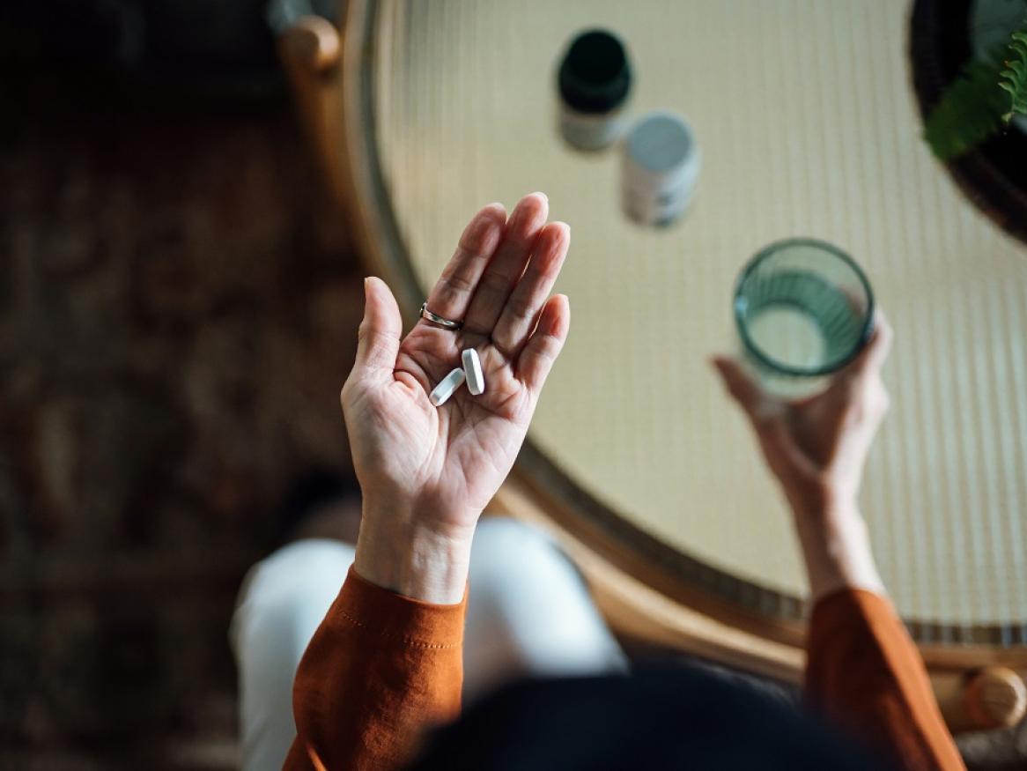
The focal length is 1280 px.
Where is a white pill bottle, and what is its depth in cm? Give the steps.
Location: (658, 168)
Edge pixels: (651, 224), (668, 111)
Size in pixels = √((668 − 651)² + (224 − 111)²) = 114 px
True size ≈ 7.9 cm
Distance = focal length × true size / size in pixels = 1280 × 7.9 / 114 = 88.7 cm
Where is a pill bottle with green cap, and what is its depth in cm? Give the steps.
Location: (594, 90)
Edge pixels: (588, 149), (598, 30)
Size in pixels = √((598 − 588)² + (149 − 30)²) = 119 px
True size ≈ 8.2 cm
Distance = focal length × true size / size in pixels = 1280 × 8.2 / 119 = 88.2 cm
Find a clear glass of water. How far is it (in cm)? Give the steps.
Location: (802, 315)
Edge pixels: (786, 395), (815, 240)
Size in pixels = √((815 − 786)² + (395 − 240)²) = 158 px
True size ≈ 10.7 cm
Distance = focal length × true size / size in pixels = 1280 × 10.7 / 158 = 86.7 cm
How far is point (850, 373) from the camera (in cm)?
86.6
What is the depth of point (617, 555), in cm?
91.6
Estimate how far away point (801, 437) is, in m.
0.879
